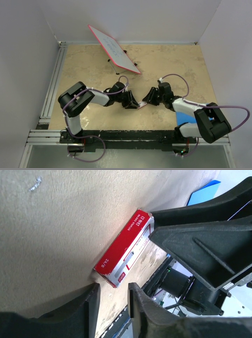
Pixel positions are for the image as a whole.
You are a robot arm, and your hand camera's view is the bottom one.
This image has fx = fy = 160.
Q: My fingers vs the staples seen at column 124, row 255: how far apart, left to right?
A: 0.8 centimeters to the right
